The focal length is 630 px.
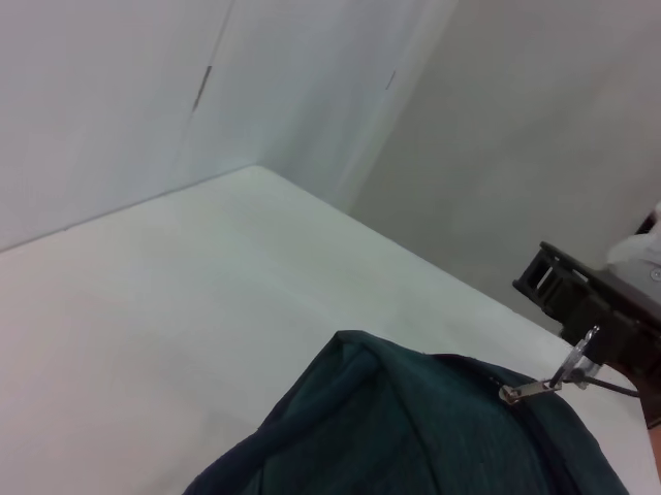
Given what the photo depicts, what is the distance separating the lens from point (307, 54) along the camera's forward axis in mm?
800

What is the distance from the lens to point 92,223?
1.833 ft

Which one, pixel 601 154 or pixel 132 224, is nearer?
pixel 132 224

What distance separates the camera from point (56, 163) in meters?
0.473

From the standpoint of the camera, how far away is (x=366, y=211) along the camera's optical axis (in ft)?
5.772

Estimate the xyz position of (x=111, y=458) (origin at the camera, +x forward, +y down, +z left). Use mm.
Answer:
(369, 121, 124)

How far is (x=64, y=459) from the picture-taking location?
355 mm

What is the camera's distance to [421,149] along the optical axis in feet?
5.433

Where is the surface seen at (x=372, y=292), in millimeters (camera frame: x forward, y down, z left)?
(697, 47, -53)

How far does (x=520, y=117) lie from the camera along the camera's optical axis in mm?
1570

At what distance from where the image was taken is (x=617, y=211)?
160.7 cm

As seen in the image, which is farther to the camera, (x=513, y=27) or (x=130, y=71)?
(x=513, y=27)

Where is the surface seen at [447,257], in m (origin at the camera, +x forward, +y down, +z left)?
(1.747, 0.020, -0.343)

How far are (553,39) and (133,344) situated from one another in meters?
1.370

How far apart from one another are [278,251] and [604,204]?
120.3cm

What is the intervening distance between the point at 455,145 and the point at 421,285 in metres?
0.943

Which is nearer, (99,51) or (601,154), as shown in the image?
(99,51)

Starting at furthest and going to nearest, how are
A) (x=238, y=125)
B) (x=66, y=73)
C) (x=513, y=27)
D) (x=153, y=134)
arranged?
(x=513, y=27), (x=238, y=125), (x=153, y=134), (x=66, y=73)

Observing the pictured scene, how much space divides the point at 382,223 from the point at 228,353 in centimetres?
129.2

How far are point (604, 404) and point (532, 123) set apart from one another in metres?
0.987

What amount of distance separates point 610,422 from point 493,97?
1.044 m

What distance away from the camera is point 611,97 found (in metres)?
1.513

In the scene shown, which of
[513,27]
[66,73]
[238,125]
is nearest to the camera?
[66,73]
